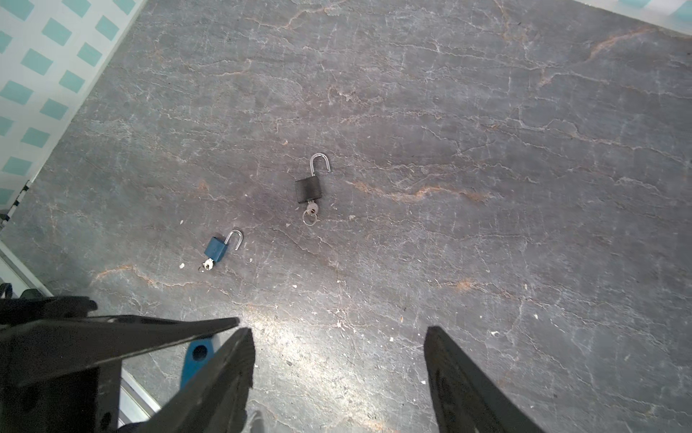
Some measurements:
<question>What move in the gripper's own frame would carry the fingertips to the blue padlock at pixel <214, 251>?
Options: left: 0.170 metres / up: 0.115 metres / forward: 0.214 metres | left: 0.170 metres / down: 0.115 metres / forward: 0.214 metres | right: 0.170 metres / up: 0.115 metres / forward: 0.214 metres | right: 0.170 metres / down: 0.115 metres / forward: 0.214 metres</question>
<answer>left: 0.170 metres / down: 0.115 metres / forward: 0.214 metres</answer>
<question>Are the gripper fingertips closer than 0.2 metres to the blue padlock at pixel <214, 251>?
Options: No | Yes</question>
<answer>No</answer>
